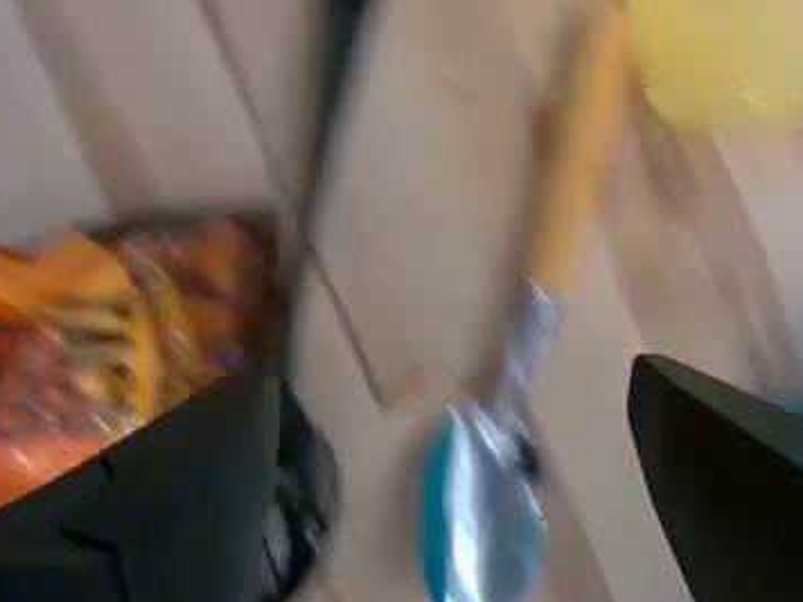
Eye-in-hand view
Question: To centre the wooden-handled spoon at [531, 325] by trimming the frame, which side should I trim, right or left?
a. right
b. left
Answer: b

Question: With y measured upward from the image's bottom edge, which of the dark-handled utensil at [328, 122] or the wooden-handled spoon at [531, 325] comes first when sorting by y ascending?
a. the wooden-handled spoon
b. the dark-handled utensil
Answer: a

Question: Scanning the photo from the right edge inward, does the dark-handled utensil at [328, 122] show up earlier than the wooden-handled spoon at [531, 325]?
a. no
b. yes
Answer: a

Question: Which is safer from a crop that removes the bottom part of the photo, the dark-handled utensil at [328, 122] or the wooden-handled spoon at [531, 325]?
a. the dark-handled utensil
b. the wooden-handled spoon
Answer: a

